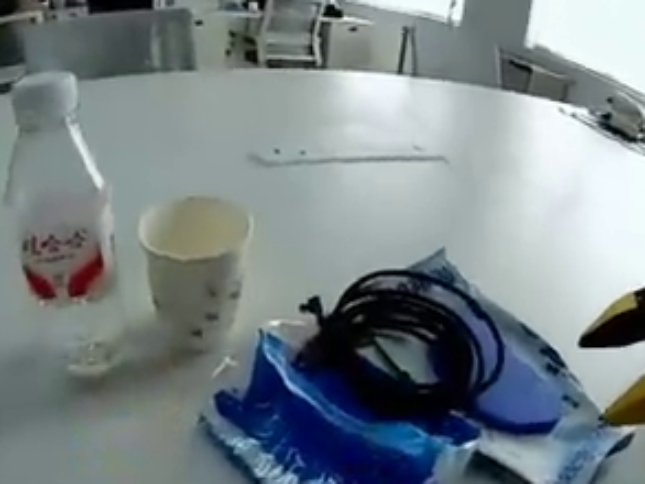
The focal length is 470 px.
**Question:** please estimate depth for pixel (285, 102)
Use m.
**Answer:** 0.834

**Question:** please estimate depth for pixel (227, 36)
Use m.
**Answer:** 3.477

**Question:** please estimate depth for pixel (584, 368)
Use m.
**Answer:** 0.326

**Question:** please estimate depth for pixel (364, 454)
Use m.
**Answer:** 0.205

**Question:** please estimate depth for pixel (478, 29)
Use m.
**Answer:** 2.982

**Question:** please estimate depth for pixel (516, 218)
Use m.
**Answer:** 0.544

**Question:** How much distance separates the camera from pixel (139, 150) in m?
**Answer:** 0.566

